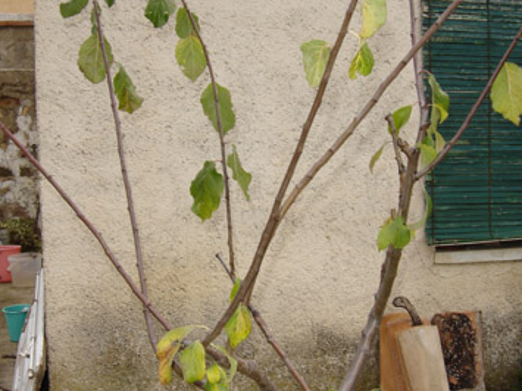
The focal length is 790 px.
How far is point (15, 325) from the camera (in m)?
6.285
